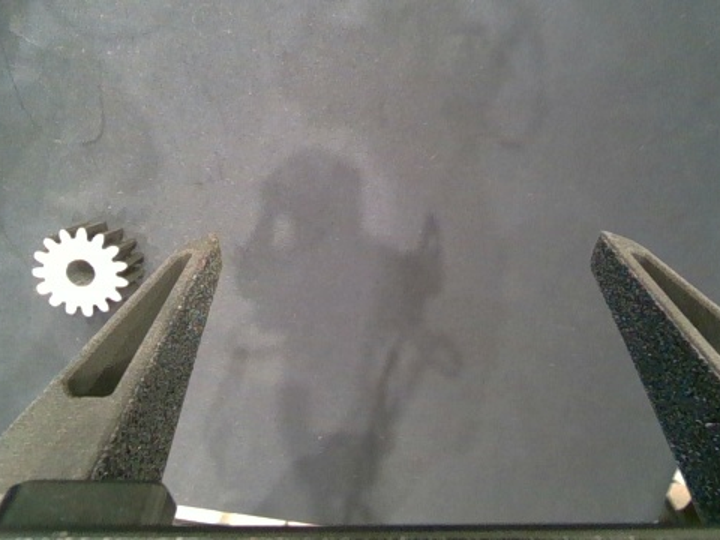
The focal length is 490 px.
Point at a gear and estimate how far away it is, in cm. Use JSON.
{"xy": [90, 261], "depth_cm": 27.2}
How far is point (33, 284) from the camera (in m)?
0.299
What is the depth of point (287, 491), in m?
0.350
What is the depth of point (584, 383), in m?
0.356
